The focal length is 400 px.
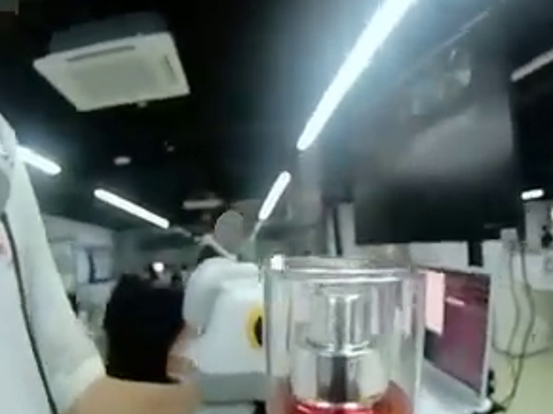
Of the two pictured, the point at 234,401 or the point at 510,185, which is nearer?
the point at 234,401

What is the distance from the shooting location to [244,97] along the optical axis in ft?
12.361

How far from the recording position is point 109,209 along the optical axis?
5309mm

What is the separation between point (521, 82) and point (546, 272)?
76.93 inches

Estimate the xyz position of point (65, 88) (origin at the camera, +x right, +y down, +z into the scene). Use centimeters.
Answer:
(-164.0, -96.3, 272.4)

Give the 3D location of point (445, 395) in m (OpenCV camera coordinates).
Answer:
(0.313, 0.352, 0.647)

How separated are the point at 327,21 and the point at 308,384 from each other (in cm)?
292.7

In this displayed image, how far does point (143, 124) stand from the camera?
4.221 m

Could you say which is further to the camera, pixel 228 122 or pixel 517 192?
pixel 228 122

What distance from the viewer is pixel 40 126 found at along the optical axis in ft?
12.959

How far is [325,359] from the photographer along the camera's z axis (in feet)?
0.270

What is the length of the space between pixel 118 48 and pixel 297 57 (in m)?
1.403

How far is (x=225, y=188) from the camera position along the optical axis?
535.6 cm

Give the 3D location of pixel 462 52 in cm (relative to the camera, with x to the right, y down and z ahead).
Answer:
(29.2, -26.9, 58.3)

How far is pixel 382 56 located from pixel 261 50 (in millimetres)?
997

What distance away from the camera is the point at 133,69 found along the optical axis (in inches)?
104.86

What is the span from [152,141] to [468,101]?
14.840 feet

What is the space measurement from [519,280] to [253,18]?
10.340 ft

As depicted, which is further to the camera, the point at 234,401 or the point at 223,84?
the point at 223,84

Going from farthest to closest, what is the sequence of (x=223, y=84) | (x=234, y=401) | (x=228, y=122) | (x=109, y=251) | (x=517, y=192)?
(x=109, y=251) > (x=228, y=122) > (x=223, y=84) > (x=517, y=192) > (x=234, y=401)

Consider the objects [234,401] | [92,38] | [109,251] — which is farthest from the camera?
[109,251]

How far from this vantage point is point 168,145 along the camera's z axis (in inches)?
189.72

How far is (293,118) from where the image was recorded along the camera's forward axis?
4136 millimetres
